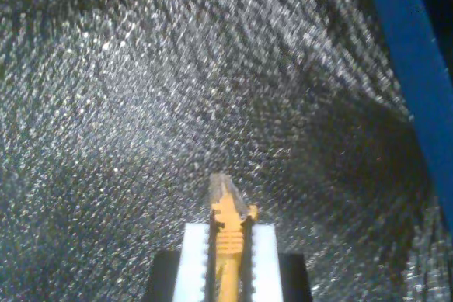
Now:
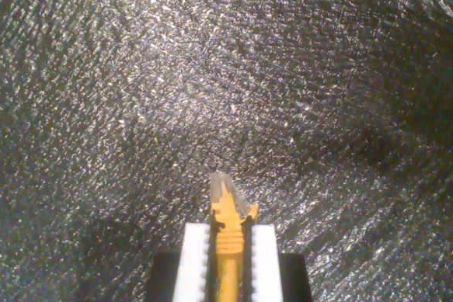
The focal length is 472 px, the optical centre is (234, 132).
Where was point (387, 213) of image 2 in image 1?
[321, 256]
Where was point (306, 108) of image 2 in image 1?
[257, 167]
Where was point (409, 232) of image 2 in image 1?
[340, 272]
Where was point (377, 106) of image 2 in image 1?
[314, 167]
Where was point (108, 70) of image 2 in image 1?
[90, 130]
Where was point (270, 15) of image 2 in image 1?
[228, 89]
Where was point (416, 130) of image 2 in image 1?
[344, 187]
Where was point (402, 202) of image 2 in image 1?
[334, 247]
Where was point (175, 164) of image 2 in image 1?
[145, 212]
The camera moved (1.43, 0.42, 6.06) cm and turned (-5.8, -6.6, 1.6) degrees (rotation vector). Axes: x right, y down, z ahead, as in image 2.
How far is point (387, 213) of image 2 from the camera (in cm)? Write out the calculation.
Match in image 1: (321, 256)
Lens distortion: small
Without the rotation = (321, 256) rotated by (5.8, 6.6, -1.6) degrees = (379, 206)
Shift in x = 379 - 387 = -8 px, too small to triangulate
Depth ~ 30.4 cm
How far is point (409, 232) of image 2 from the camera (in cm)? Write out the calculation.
Match in image 1: (340, 272)
Lens distortion: small
Without the rotation = (340, 272) rotated by (5.8, 6.6, -1.6) degrees = (399, 221)
Shift in y = 221 - 232 = -11 px
Pixels from centre = 221 - 132 = 89 px
Depth = (focal length * move down - pixels from centre * move ahead) / shift = (472 * 0.42 - 89 * 6.06) / (-11) = (198.24 - 539.34) / (-11) = -341.1 / (-11) = 31.0 cm
